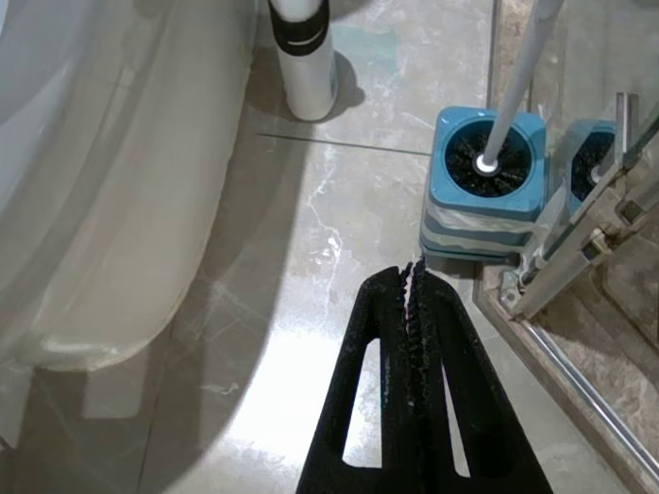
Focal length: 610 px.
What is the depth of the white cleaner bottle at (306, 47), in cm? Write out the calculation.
True span ≈ 5.4 cm
Edges: (279, 50), (331, 45)
Apparent span = √((331 - 279)² + (50 - 45)²) = 52 px
Depth = focal length · true span / apparent span = 610 · 5.4 / 52 = 63.3 cm
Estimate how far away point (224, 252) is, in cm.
68.4
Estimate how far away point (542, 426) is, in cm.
62.5
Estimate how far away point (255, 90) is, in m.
0.723
